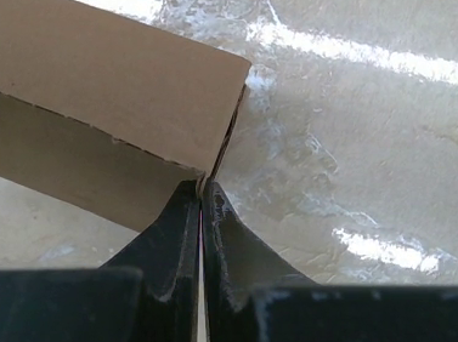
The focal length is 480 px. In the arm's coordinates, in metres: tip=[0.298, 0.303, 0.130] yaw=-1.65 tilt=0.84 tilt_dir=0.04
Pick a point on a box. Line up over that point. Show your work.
Box: pixel (94, 108)
Where the gripper would land: (231, 158)
Offset right in the image ≈ -0.023 m
Offset up in the image ≈ 0.025 m
Image right, in the arm's axes = (cos(yaw), sin(yaw)) = (cos(-1.65), sin(-1.65)) = (-0.079, -0.997)
Image up, in the arm's axes = (-sin(yaw), cos(yaw)) = (0.997, -0.079)
Move = offset right × image right + offset up × image up = -0.023 × (-0.079, -0.997) + 0.025 × (0.997, -0.079) = (0.027, 0.021) m
Target = tip + move = (0.298, 0.303) + (0.027, 0.021) = (0.325, 0.324) m
Distance to move = √(0.027² + 0.021²) = 0.034 m
Lined up before the move (within 0.02 m)? 0.034 ≥ 0.02, so no
